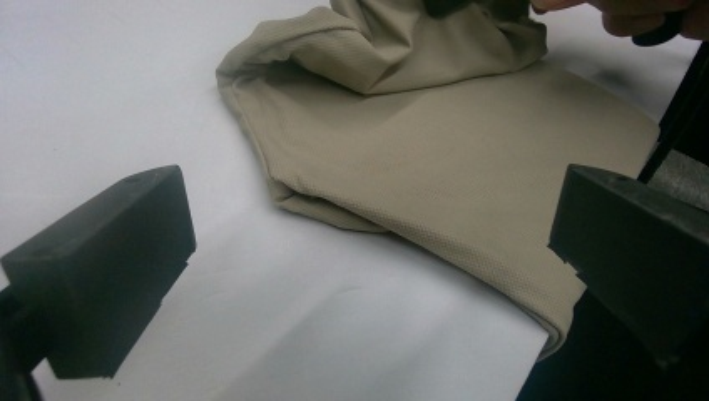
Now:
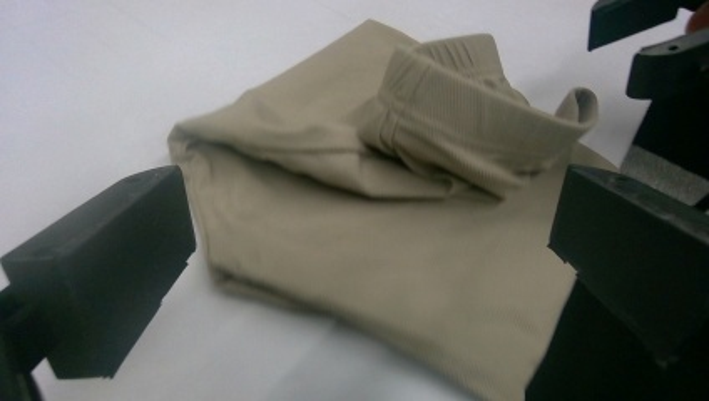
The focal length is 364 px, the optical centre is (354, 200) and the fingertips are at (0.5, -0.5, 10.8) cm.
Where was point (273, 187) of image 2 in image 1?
[318, 113]
